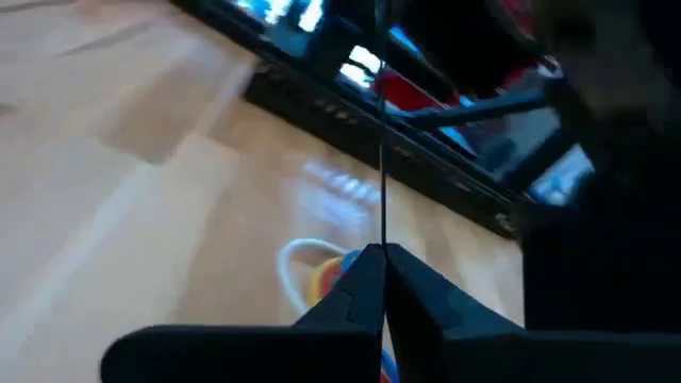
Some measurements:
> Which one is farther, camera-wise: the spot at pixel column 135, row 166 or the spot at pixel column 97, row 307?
The spot at pixel column 135, row 166.
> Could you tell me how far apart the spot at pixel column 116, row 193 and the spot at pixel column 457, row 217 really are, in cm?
36.3 centimetres.
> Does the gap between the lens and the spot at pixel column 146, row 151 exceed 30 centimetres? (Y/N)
N.
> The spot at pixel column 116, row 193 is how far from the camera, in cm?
16.7 centimetres.
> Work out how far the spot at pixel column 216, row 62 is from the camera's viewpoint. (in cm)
33.8 centimetres.
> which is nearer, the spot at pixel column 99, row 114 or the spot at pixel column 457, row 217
The spot at pixel column 99, row 114.
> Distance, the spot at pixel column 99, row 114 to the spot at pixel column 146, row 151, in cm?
3.4 centimetres.
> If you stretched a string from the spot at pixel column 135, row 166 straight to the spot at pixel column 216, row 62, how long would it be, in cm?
19.2 centimetres.
